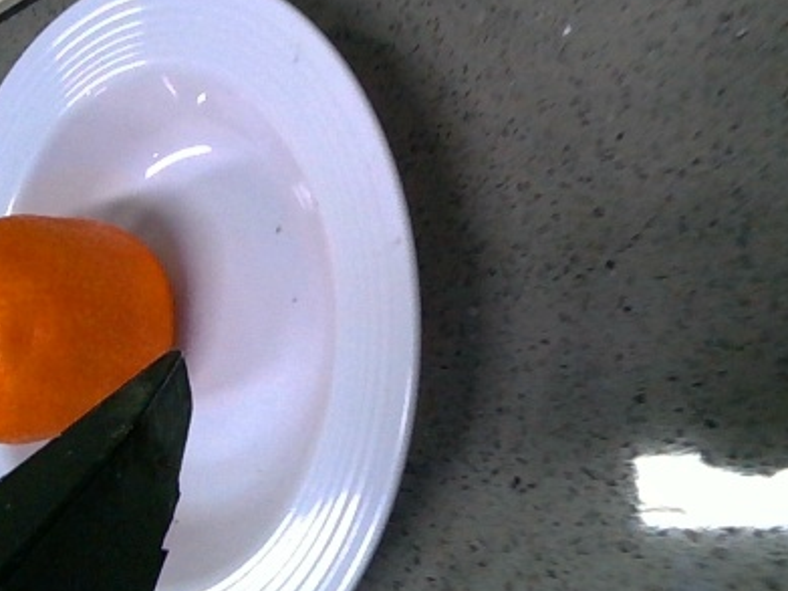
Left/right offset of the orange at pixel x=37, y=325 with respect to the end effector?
left 11.9 cm

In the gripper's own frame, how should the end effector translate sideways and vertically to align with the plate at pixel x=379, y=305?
left 2.3 cm, then down 5.3 cm

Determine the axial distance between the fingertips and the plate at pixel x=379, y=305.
8.1 cm

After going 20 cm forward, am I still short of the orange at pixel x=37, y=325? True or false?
false

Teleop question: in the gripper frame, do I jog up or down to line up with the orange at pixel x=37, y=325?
down

